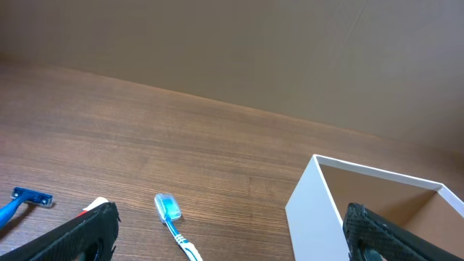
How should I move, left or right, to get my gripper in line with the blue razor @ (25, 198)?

left

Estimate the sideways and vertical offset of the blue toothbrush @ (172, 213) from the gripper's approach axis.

71 mm to the left; 139 mm down

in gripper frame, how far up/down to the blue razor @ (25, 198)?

101 mm down

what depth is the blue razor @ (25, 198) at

248 mm

